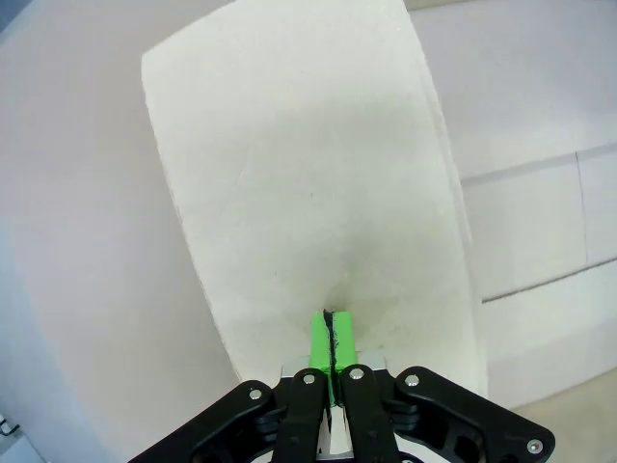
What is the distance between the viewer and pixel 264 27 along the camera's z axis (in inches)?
5.13

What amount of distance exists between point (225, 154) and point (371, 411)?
0.12 m

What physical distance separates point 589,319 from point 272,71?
0.31 m

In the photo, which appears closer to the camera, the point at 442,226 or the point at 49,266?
the point at 442,226

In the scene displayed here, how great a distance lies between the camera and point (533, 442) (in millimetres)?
63

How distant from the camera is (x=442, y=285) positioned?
0.469 ft

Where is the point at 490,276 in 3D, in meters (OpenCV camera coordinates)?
(0.136, 0.030, 0.234)

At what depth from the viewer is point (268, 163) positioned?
14.6 cm

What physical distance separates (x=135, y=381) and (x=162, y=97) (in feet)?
1.03

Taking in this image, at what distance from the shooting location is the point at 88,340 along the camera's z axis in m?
0.33

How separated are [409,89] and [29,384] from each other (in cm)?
63.9

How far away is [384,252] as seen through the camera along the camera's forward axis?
5.68 inches

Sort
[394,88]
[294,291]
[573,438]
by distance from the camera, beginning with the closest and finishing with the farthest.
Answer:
[394,88], [294,291], [573,438]

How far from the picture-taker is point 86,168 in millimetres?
280

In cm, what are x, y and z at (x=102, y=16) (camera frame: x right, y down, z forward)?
(-19.4, -20.8, 24.4)

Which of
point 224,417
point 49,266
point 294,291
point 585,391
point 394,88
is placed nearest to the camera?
point 224,417

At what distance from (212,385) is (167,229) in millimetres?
154

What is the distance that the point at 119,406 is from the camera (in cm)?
34.8

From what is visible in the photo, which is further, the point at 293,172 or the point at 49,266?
the point at 49,266

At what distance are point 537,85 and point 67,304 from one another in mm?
492

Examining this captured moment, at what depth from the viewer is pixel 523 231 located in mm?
223

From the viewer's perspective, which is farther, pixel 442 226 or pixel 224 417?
pixel 442 226

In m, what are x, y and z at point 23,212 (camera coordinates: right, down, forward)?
(-0.334, -0.027, 0.313)
